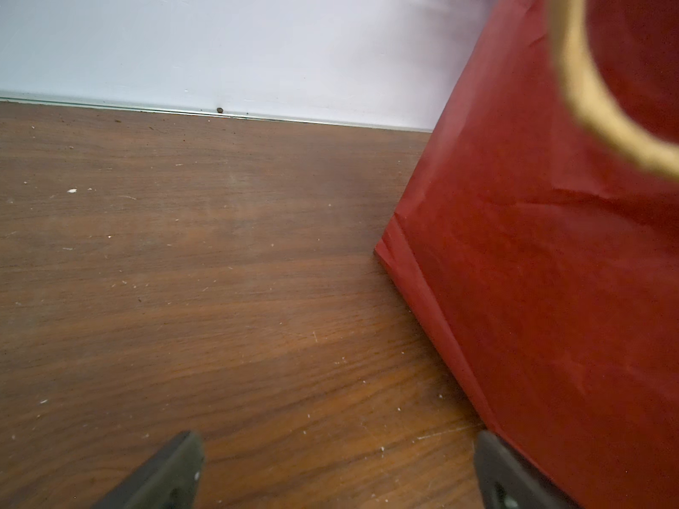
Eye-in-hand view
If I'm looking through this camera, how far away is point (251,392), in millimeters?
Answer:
About 182 millimeters.
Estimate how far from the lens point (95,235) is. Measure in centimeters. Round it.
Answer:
Roughly 22 centimeters.
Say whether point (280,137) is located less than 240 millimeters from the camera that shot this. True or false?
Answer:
False
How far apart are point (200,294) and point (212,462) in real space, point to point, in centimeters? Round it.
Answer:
The distance is about 11 centimeters.
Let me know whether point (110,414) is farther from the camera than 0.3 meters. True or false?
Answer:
False
